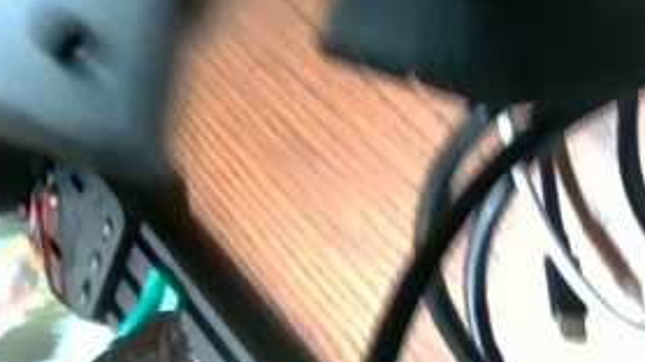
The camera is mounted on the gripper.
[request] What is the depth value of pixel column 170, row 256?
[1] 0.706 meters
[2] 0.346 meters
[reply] 2
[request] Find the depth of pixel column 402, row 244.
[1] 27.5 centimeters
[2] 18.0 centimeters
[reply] 1
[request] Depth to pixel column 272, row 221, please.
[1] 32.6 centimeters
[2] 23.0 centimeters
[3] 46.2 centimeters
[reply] 1
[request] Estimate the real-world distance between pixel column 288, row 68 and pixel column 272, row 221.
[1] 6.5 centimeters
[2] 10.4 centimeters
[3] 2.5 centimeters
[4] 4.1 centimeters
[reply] 1
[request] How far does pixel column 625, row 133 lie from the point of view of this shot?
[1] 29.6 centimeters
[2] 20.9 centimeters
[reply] 2
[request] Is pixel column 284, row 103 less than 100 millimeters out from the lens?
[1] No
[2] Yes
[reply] 1
